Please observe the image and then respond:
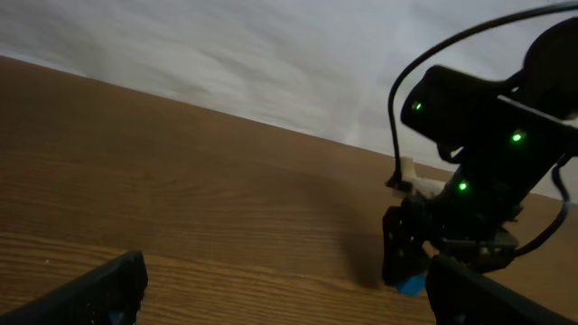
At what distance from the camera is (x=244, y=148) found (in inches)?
20.32

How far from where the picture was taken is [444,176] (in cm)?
70.2

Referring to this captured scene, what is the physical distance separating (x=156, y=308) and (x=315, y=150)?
0.427 m

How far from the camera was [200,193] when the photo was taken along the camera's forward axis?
38.2cm

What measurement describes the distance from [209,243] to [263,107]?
367mm

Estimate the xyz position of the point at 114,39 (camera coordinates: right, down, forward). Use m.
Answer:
(-0.305, -0.225, 0.527)

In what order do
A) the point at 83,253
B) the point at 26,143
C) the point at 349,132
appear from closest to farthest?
the point at 83,253 < the point at 26,143 < the point at 349,132

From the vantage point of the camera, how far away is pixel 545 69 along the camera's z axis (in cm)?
20.5

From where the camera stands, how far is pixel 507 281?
16.66 inches

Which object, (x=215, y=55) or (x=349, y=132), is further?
(x=349, y=132)

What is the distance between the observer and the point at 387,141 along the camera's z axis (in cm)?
68.6

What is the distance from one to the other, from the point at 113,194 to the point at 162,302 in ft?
0.492

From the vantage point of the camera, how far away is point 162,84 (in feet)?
1.894

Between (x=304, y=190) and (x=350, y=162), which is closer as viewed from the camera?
(x=304, y=190)

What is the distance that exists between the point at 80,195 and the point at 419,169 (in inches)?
26.06

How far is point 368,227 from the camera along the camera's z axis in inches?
17.02

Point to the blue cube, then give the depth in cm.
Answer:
(413, 284), 33.4 cm

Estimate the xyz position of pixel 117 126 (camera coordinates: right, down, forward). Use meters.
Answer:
(-0.255, -0.056, 0.450)
